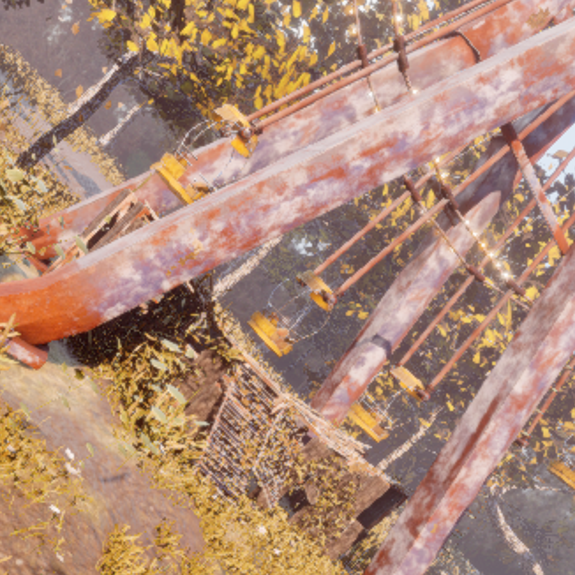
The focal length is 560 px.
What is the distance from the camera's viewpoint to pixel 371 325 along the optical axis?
24684 millimetres

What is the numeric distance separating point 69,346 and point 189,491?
193 inches

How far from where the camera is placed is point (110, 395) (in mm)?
13328

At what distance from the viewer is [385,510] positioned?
2067cm

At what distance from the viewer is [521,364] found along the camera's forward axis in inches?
709

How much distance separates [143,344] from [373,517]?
37.9 ft

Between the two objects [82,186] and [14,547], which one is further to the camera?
[82,186]

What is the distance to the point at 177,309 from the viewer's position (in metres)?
15.2

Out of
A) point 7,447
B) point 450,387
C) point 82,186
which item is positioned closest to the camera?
point 7,447

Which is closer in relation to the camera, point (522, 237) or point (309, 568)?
point (309, 568)

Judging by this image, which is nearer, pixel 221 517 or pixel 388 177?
pixel 221 517

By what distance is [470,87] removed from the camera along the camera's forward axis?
14.7m

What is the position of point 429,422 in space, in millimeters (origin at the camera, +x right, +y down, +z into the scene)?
(12265, 12233, 50870)

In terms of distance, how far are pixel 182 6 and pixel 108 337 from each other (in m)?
12.5

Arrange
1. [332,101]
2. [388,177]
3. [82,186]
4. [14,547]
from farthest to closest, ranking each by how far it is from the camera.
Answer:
[82,186]
[332,101]
[388,177]
[14,547]

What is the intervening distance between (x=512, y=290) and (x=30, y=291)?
15781 mm

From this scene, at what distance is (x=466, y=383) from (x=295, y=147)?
3142cm

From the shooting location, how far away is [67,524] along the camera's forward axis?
7.01m

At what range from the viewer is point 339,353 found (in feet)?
242

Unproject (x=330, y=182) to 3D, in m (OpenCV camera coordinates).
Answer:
(0.84, -2.18, 13.43)

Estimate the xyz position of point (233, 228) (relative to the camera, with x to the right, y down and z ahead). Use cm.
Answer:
(-124, -118, 1262)

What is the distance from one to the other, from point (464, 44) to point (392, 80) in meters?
2.59

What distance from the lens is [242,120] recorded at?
52.9 ft
